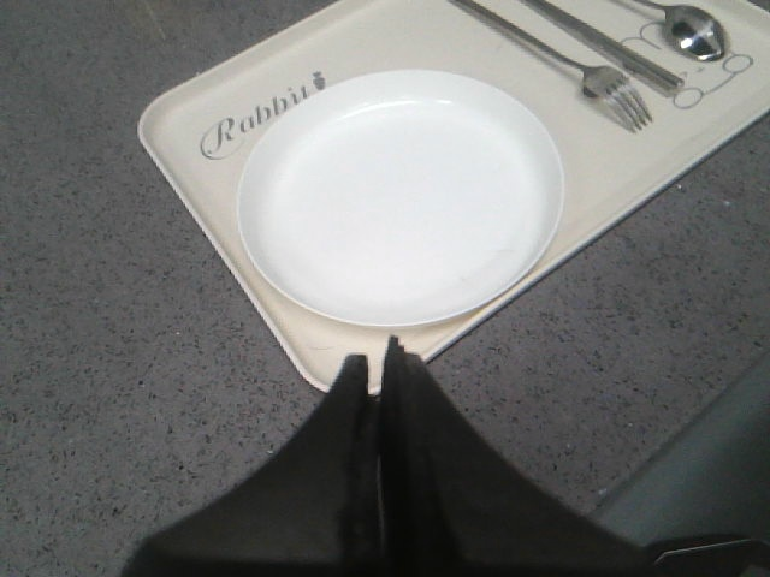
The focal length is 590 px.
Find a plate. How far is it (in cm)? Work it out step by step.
Location: (402, 195)
Edges: (238, 198), (562, 198)
Apparent size = 562 - 238 = 324 px
Actual size: about 18.2 cm
Depth = focal length * actual size / apparent size = 590 * 18.2 / 324 = 33.1 cm
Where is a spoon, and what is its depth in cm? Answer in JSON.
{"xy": [693, 30], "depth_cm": 39.5}
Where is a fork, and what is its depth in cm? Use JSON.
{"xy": [605, 83], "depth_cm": 36.9}
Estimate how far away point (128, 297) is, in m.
0.337
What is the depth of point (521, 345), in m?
0.297
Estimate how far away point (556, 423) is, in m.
0.274
